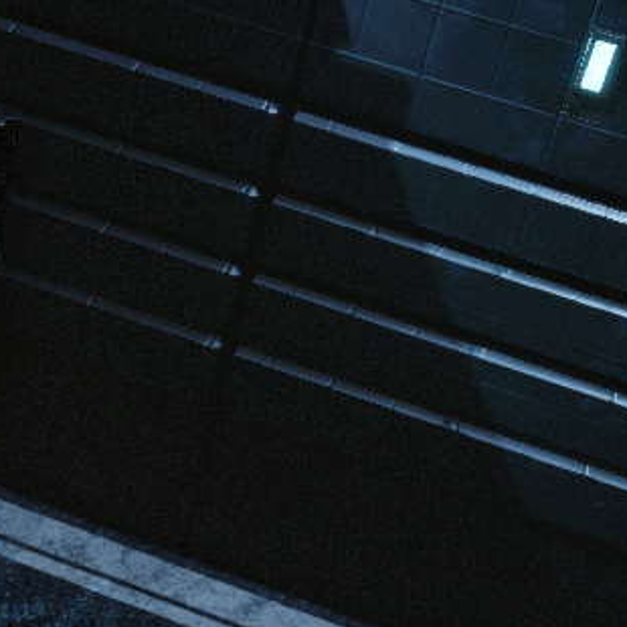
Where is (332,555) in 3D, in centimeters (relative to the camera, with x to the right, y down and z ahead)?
(32, 289, 875)

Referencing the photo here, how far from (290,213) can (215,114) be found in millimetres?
1336

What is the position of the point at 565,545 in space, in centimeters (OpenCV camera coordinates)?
(298, 266, 778)

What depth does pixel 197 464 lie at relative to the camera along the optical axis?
8.87 m

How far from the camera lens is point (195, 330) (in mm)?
8085

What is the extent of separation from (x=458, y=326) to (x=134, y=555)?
5.15 meters

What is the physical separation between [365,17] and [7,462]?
24.1 feet

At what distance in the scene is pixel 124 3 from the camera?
7.10m

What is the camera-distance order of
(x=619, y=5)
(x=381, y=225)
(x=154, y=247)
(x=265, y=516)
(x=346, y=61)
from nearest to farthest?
(x=619, y=5), (x=346, y=61), (x=381, y=225), (x=154, y=247), (x=265, y=516)

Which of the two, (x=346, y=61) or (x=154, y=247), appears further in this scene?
(x=154, y=247)

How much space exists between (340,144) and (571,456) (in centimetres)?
432

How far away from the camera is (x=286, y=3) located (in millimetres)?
6562

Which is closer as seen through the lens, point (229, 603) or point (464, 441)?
point (464, 441)

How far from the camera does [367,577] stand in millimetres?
8719

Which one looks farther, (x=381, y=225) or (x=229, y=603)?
(x=229, y=603)

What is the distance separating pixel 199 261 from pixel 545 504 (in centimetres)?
476

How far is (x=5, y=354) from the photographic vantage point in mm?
9146

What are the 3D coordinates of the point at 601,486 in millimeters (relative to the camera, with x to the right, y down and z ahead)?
(3197, 1882, 7161)

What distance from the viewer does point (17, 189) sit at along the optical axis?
27.1 feet

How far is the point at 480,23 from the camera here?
19.8 ft

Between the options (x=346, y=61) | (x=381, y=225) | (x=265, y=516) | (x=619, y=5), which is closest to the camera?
(x=619, y=5)

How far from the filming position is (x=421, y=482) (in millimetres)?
8045

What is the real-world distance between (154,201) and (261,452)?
3290mm
